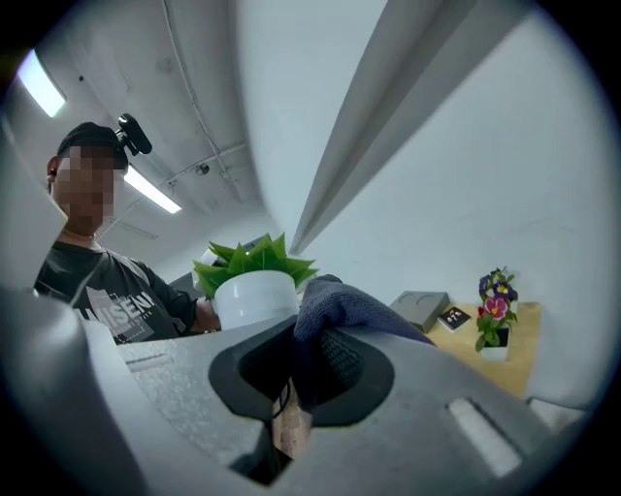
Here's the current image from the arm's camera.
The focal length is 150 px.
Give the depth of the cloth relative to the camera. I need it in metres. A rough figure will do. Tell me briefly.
0.1 metres or so.
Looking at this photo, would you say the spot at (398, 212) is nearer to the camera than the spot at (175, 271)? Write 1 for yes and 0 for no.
1
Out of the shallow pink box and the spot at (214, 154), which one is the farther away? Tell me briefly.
I can't tell, because I don't see any shallow pink box.
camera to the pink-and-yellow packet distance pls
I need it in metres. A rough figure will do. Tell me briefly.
I don't see any pink-and-yellow packet in this image.
